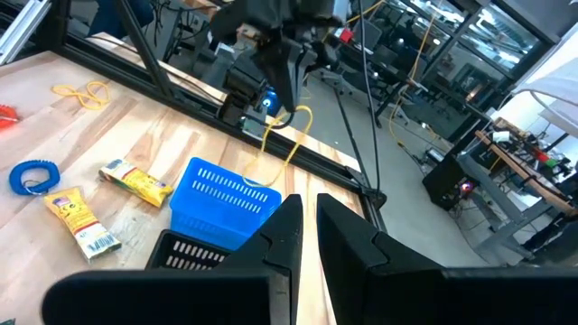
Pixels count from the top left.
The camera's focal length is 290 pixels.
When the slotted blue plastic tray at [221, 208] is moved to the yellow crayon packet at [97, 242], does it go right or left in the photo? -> Left
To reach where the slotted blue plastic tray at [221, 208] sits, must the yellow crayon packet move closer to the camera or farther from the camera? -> Farther
